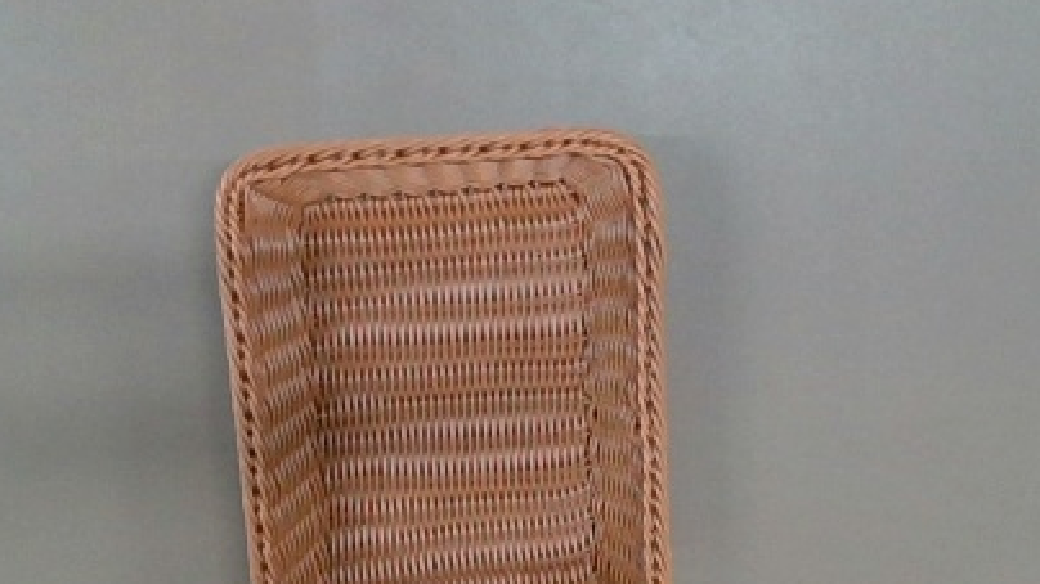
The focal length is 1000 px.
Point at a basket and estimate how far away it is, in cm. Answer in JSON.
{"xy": [444, 304], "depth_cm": 61.2}
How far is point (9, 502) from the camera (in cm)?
63.6
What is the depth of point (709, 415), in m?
0.63
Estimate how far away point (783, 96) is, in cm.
59.7
